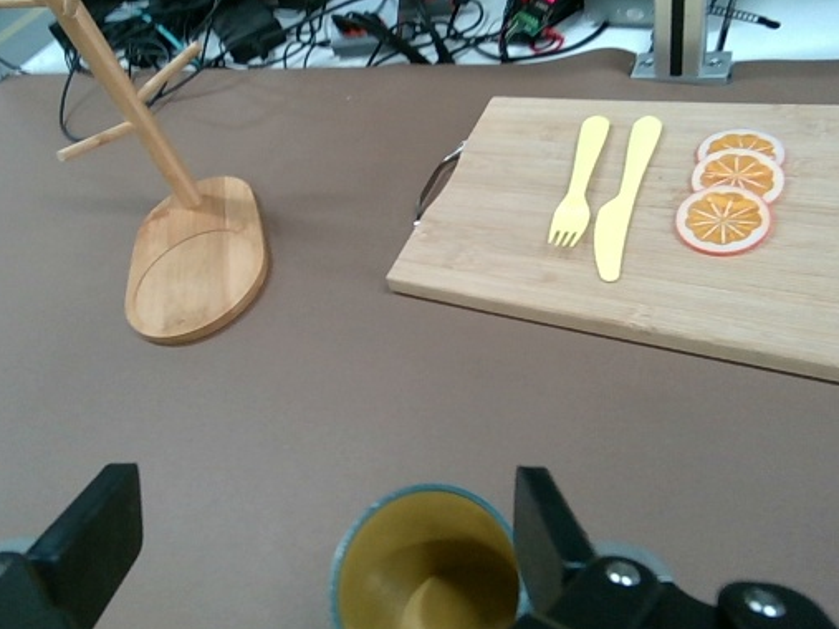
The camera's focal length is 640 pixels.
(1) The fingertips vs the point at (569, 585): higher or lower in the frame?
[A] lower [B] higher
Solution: B
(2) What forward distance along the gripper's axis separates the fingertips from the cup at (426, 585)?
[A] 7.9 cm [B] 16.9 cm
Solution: B
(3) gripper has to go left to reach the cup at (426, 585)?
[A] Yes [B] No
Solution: B
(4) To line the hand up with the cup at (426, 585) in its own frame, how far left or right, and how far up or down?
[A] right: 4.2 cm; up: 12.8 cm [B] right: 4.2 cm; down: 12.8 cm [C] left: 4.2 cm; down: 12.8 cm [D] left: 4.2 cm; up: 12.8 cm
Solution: B
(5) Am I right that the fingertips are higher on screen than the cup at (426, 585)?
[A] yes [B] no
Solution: A
